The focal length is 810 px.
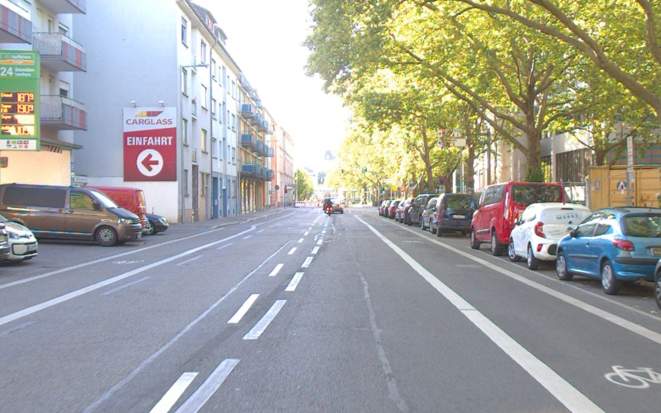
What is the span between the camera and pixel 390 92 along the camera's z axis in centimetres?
5135

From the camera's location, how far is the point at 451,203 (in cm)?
3392

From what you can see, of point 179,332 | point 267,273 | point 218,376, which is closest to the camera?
point 218,376

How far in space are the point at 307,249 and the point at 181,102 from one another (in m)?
27.1

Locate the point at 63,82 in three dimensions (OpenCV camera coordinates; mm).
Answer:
(-13938, -6197, 42728)

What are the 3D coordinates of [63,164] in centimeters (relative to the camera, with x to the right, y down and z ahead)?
(-1420, -212, 4353)

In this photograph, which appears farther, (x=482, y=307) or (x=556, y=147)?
(x=556, y=147)

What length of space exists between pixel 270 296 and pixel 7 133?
1971 cm

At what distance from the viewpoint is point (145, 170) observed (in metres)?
46.5

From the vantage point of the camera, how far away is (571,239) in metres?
15.8

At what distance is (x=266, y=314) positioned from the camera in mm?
10344

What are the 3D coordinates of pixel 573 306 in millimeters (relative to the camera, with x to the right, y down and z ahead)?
(3413, 1344, 11311)

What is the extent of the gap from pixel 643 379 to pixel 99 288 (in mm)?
9533

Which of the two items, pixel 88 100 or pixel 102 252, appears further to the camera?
pixel 88 100

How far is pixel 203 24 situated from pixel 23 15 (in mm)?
21870

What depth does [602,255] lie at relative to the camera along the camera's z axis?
46.5ft

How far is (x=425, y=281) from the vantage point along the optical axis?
14.2 meters

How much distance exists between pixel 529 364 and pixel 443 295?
4959 mm

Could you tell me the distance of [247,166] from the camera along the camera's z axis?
74104mm

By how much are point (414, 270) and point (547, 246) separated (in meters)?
3.71

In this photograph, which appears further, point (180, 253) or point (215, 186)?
point (215, 186)

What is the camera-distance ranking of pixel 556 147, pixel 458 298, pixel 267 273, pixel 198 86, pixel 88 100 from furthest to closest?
pixel 556 147 > pixel 198 86 > pixel 88 100 > pixel 267 273 > pixel 458 298

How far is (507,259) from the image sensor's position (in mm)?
19083
